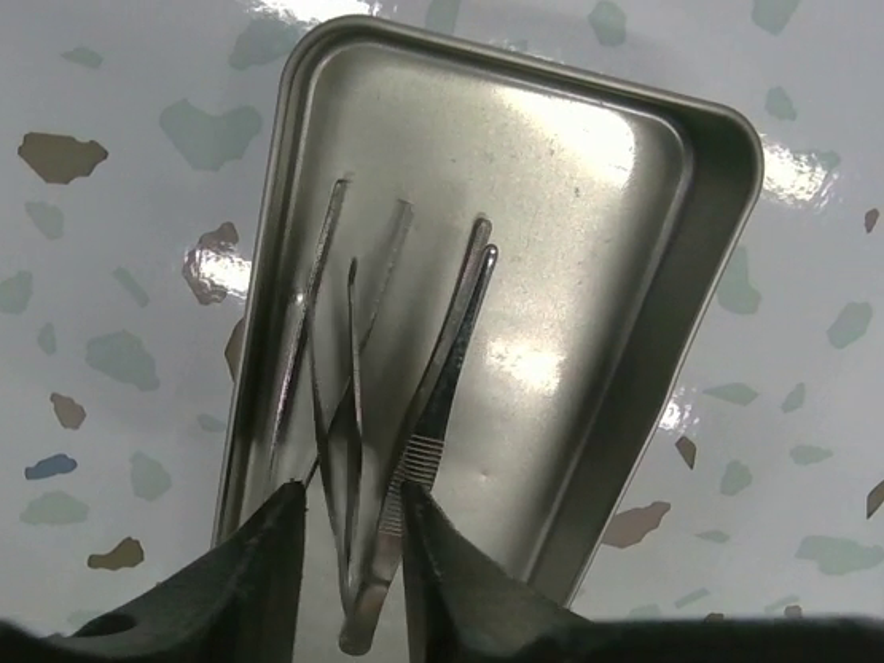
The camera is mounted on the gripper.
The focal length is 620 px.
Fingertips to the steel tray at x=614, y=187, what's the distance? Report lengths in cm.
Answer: 9.1
